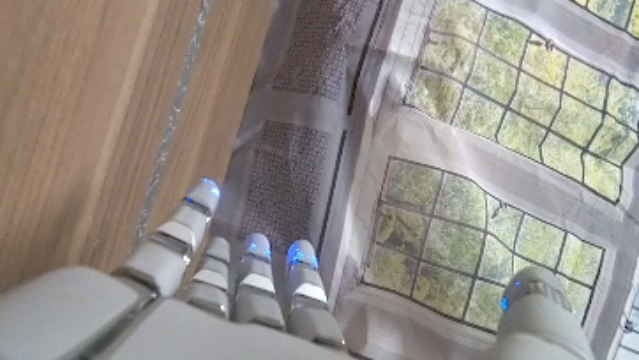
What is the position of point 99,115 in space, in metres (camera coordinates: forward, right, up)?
(0.199, -0.111, 0.029)

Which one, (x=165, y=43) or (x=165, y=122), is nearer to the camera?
(x=165, y=43)

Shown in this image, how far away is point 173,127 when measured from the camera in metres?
0.31

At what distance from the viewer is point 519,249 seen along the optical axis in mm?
532

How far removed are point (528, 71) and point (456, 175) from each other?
18.2 centimetres

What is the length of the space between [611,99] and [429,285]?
1.206ft

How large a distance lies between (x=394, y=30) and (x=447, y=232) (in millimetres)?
256

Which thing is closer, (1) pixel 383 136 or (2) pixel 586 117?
(1) pixel 383 136

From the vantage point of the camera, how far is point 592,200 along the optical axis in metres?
0.57

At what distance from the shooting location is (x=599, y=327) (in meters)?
0.55

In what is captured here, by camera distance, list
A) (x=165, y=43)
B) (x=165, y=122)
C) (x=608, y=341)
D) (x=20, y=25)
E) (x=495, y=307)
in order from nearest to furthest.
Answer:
(x=20, y=25), (x=165, y=43), (x=165, y=122), (x=495, y=307), (x=608, y=341)

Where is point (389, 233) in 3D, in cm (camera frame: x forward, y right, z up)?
(52.4, 9.2, -6.8)

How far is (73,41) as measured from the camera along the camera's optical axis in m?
0.17

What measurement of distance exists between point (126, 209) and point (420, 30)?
0.45 metres

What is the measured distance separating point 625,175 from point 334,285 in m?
0.45

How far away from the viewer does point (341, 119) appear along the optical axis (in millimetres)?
544

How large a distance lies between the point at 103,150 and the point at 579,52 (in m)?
0.63

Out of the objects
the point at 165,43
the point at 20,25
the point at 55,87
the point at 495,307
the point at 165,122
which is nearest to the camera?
the point at 20,25

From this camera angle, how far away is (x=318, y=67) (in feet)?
1.80

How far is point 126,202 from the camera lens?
0.823 ft

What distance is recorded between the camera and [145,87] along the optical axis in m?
0.24

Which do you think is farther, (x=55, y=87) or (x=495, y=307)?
(x=495, y=307)

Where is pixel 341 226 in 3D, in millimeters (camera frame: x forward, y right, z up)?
(536, 29, -61)
